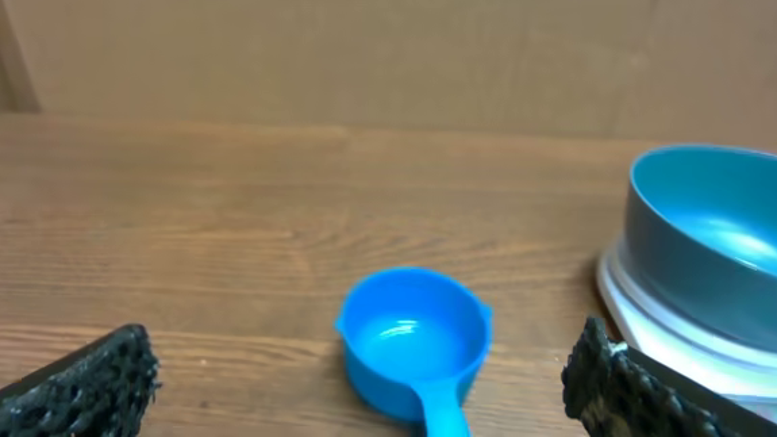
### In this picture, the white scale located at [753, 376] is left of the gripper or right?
right

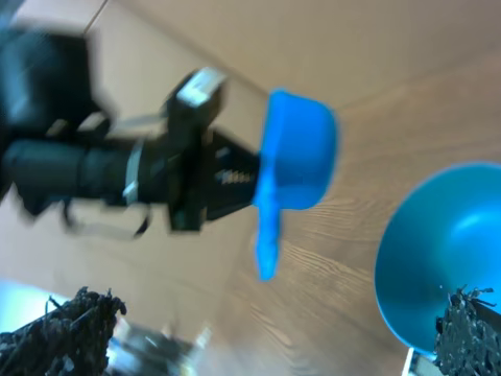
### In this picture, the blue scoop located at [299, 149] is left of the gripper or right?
right

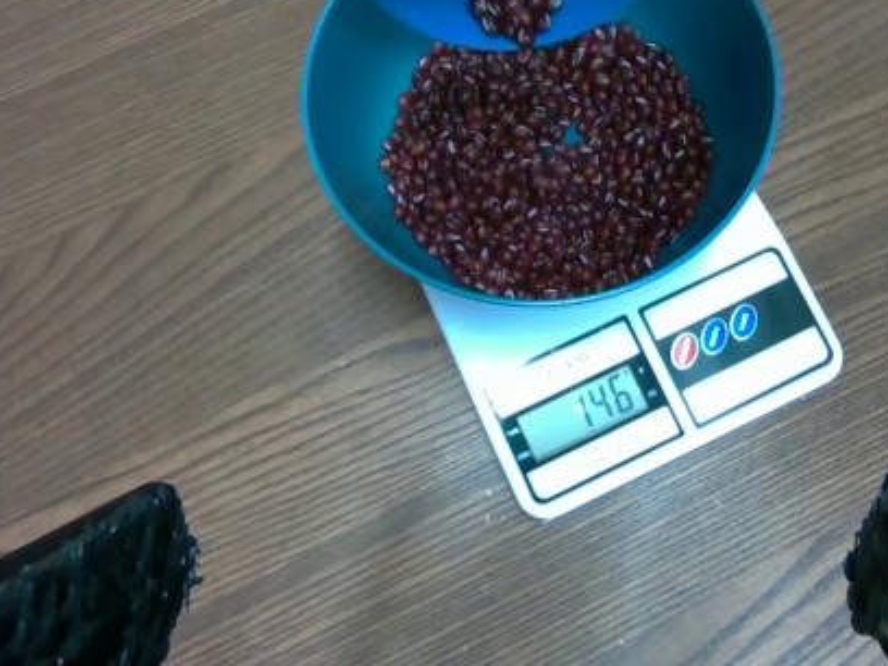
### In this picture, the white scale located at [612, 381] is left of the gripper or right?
right

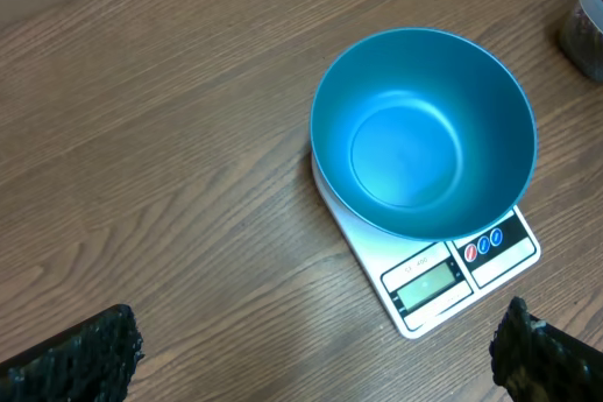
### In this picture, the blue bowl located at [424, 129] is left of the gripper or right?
right

